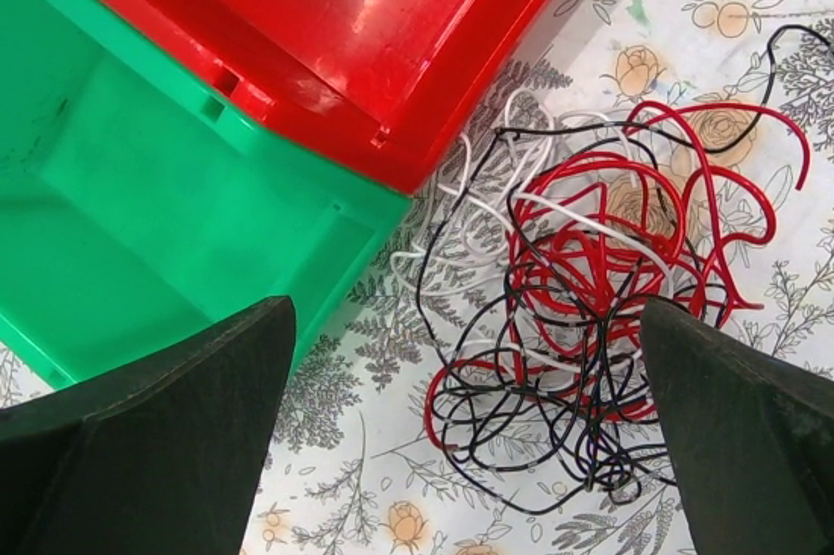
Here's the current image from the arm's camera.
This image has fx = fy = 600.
Operator: Which way should I jog the tool to line it up with the red bin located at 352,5, left or right?
Robot: Left
Operator: Which way should I jog the tool to line it up with the green tray located at 156,213, left or right?
Robot: Left
Operator: How far forward until the jaws are level with the green tray located at 156,213 in m?
Robot: 0.104 metres
Operator: What forward advance puts the fingertips level with the red bin in m?
Robot: 0.152 metres
